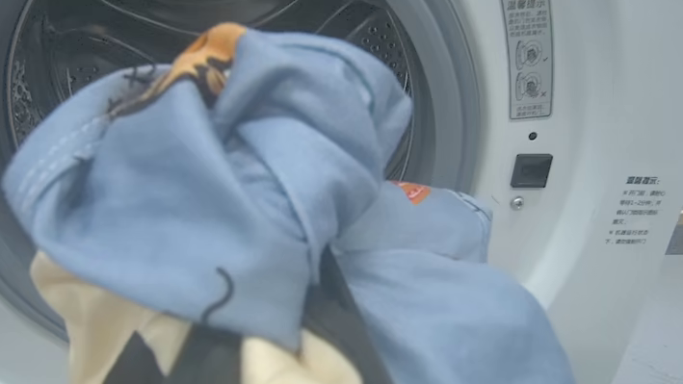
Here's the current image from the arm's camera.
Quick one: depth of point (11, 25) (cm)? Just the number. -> 24.7
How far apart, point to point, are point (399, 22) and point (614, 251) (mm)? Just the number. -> 202
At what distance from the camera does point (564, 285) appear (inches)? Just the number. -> 12.9
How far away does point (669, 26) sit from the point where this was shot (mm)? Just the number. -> 261
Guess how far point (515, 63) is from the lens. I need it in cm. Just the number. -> 27.6
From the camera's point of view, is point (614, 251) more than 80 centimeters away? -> No
